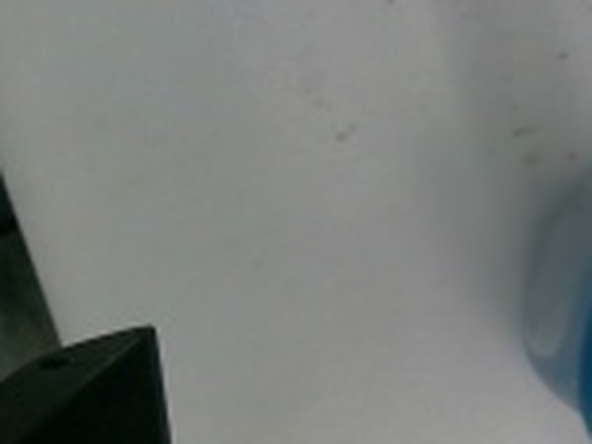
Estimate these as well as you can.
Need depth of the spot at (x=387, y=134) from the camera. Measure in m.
0.314 metres
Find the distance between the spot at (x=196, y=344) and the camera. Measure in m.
0.325 metres
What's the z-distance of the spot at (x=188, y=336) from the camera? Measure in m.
0.326 metres
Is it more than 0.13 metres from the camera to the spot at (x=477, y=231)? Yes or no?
Yes
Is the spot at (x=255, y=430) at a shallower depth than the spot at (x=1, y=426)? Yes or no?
No
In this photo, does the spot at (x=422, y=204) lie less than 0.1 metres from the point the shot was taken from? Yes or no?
No
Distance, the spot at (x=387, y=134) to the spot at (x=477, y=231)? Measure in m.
0.048 metres
